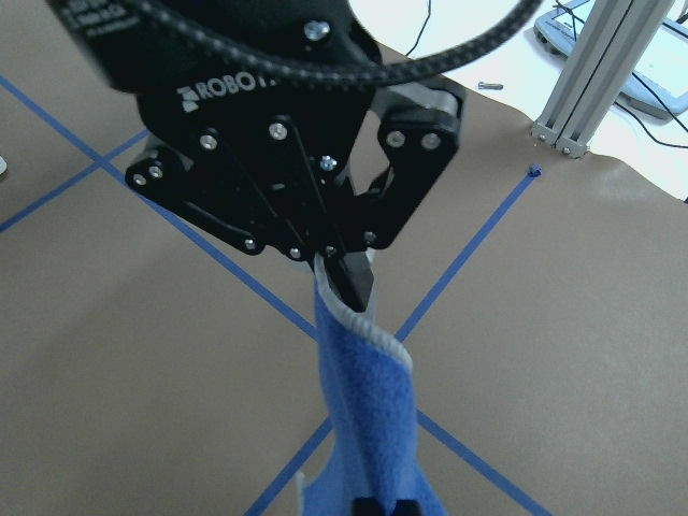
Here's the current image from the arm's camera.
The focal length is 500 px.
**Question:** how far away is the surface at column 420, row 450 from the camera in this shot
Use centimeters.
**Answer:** 42 cm

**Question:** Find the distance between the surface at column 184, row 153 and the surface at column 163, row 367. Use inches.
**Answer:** 14 in

